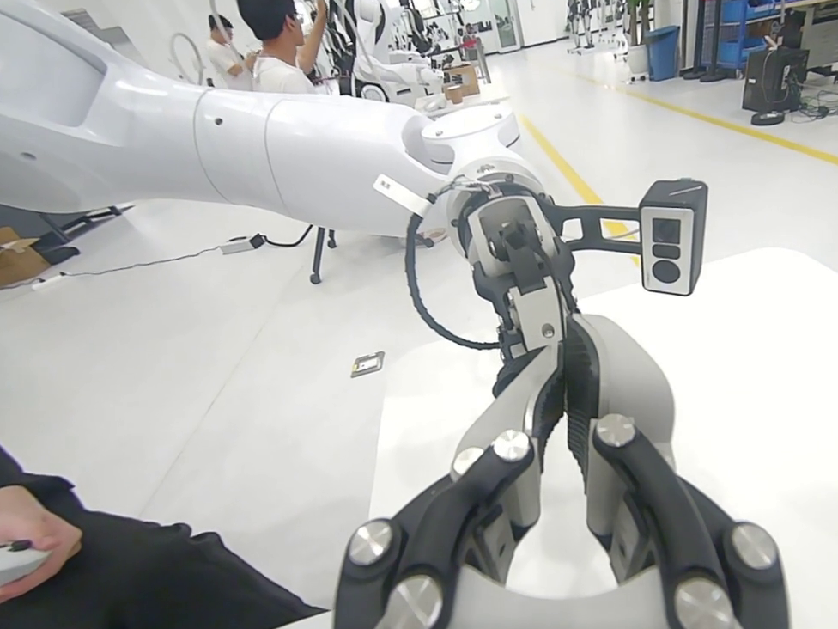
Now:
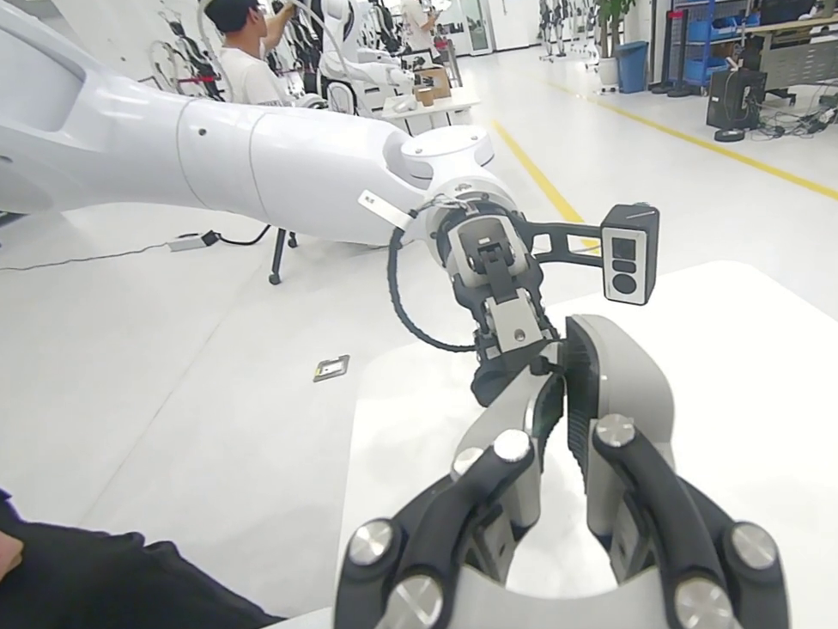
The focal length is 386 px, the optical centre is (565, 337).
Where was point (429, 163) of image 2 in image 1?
[450, 146]
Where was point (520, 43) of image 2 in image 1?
[548, 37]
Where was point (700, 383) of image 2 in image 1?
[746, 381]
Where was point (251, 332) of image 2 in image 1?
[295, 329]
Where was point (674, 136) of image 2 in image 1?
[707, 122]
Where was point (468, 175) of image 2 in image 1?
[491, 156]
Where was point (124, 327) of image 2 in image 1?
[183, 326]
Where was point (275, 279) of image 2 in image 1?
[315, 279]
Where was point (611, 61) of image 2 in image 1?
[641, 49]
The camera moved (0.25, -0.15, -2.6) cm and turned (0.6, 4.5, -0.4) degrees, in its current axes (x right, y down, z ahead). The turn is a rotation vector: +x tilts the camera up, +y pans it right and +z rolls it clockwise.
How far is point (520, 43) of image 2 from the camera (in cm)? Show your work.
Same point in image 1: (548, 37)
Lens distortion: small
With the camera's turn undone = (548, 37) rotated by (-0.6, -4.5, 0.4) degrees = (520, 41)
Shift in y = 41 - 43 = -2 px, too small to triangulate
Depth ≈ 607.4 cm
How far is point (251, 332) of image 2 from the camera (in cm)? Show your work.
Same point in image 1: (295, 329)
Lens distortion: small
With the camera's turn undone = (295, 329) rotated by (-0.6, -4.5, 0.4) degrees = (247, 331)
Shift in x = 247 - 251 = -4 px, too small to triangulate
Depth ≈ 182.1 cm
